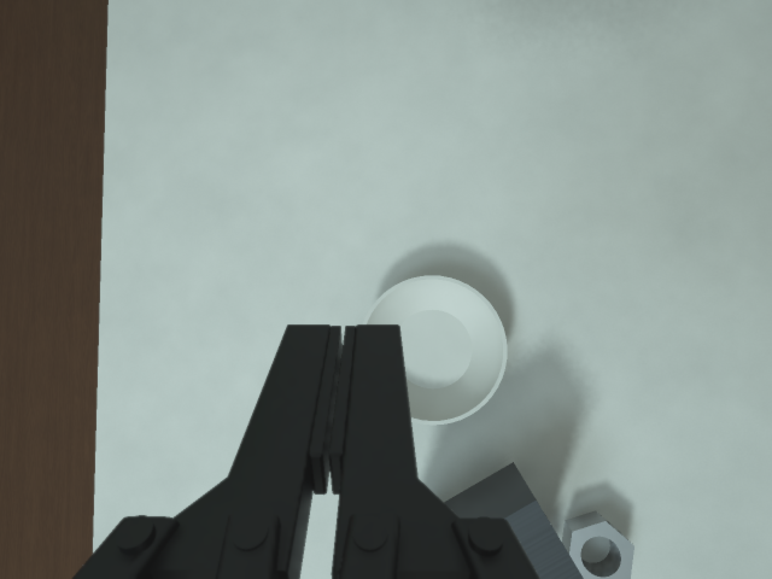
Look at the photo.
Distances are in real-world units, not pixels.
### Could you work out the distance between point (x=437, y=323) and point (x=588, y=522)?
5.4 inches

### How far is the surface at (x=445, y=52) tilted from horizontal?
0 deg

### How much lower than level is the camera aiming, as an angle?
80 deg

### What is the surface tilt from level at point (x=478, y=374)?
47 deg

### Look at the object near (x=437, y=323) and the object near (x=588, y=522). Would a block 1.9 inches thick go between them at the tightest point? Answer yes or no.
Yes

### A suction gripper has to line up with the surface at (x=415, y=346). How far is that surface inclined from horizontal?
0 deg

